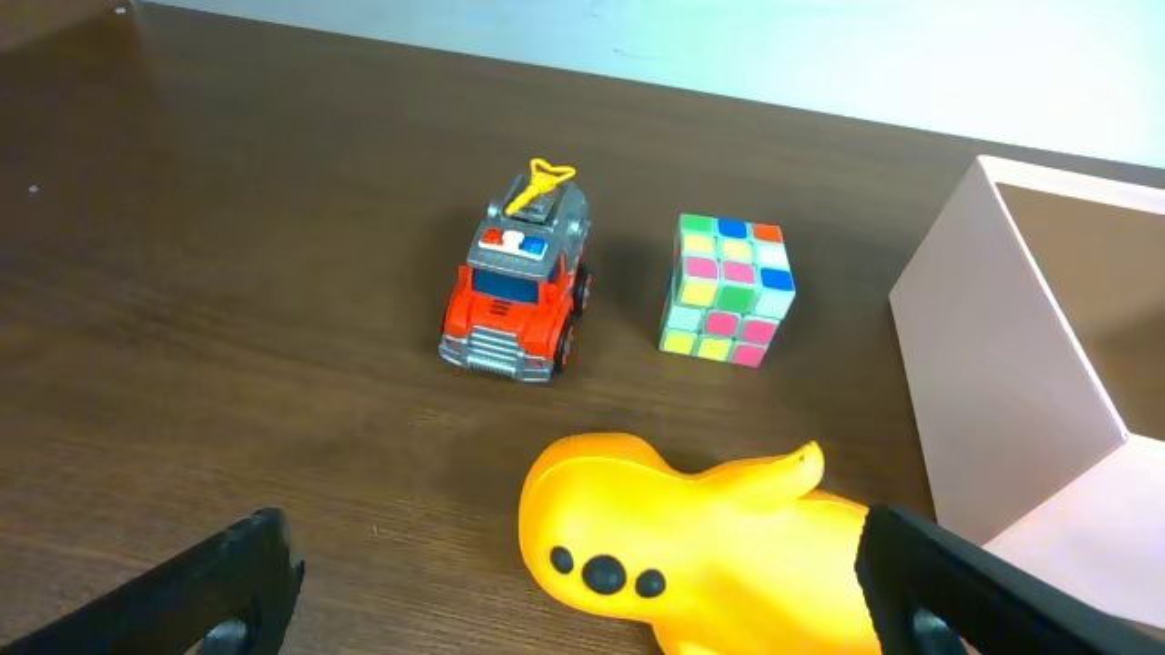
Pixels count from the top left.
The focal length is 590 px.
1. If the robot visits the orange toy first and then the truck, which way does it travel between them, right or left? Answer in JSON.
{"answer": "left"}
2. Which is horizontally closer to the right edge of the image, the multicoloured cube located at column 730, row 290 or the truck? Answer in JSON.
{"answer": "the multicoloured cube"}
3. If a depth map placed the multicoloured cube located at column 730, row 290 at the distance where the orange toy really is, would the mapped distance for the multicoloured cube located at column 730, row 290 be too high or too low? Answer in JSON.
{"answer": "too low"}
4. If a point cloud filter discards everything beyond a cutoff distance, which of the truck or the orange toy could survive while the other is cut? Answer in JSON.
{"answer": "the orange toy"}
